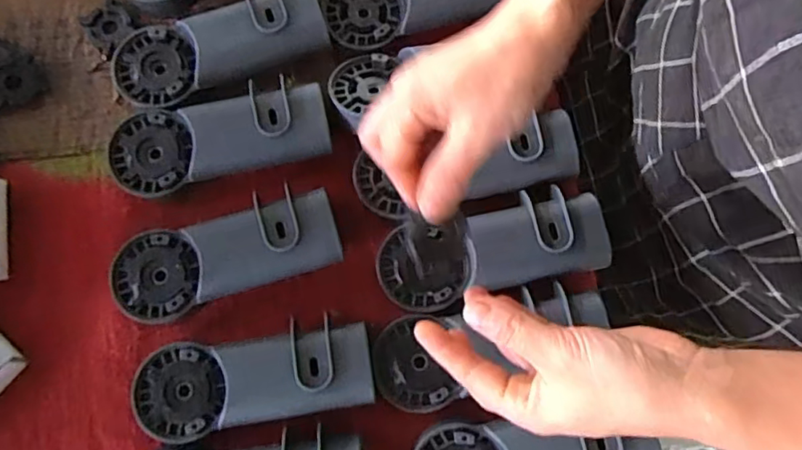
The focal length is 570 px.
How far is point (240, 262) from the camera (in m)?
0.388
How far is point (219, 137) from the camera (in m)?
0.403
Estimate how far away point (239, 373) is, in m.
0.373
